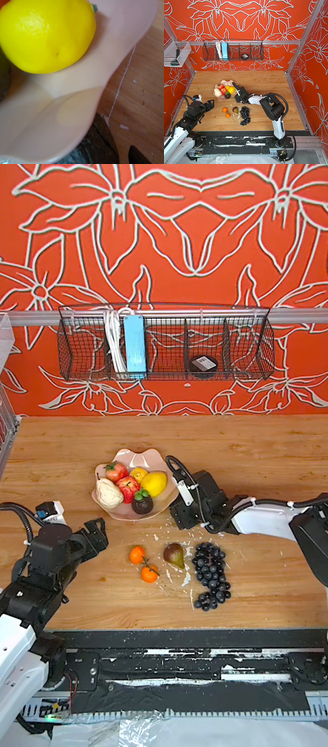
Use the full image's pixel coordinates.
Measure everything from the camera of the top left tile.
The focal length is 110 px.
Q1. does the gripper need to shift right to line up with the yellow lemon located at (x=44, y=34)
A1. No.

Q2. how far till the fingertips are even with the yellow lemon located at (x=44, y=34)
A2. 1.7 centimetres or so.

